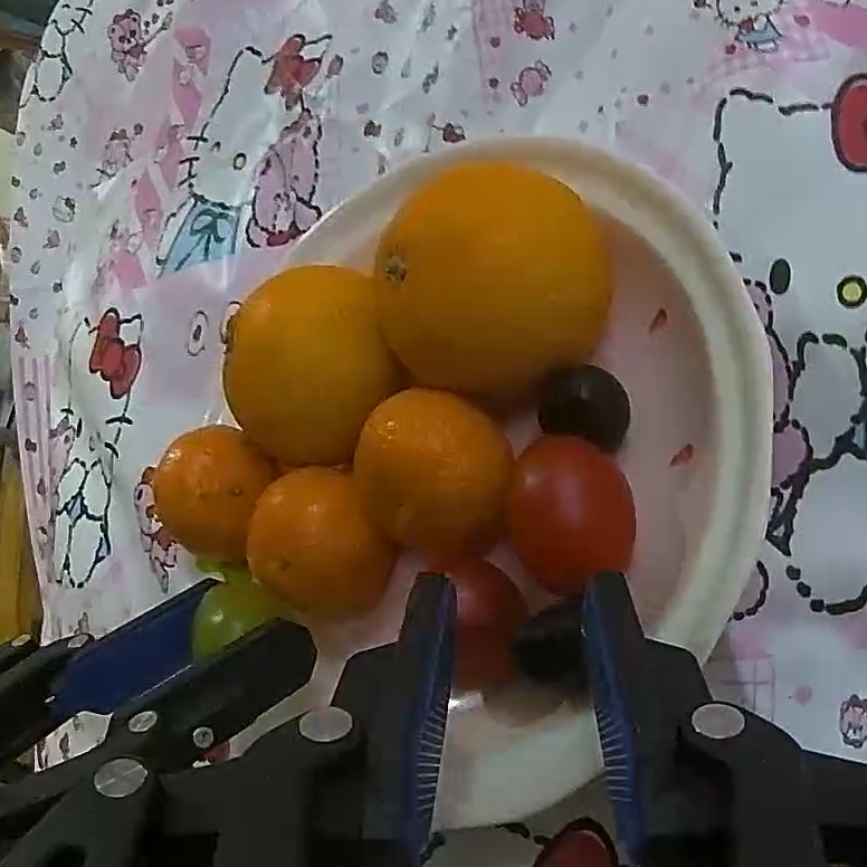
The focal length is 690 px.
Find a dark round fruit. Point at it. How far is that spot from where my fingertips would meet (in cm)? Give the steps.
Where the fingertips would meet: at (521, 611), depth ≈ 12.9 cm
Dark round fruit: at (583, 400), depth ≈ 16.2 cm
Ahead = object depth − fingertip depth = 16.2 − 12.9 = 3.3 cm
Right of the fingertips ≈ 1.5 cm
Down from the fingertips ≈ -4.1 cm
Straight-line distance = √(ahead² + right² + down²) = √(3.3² + 1.5² + (-4.1)²) = 5.5 cm
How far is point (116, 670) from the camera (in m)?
0.150
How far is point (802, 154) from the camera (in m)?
0.153
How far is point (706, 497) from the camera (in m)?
0.143
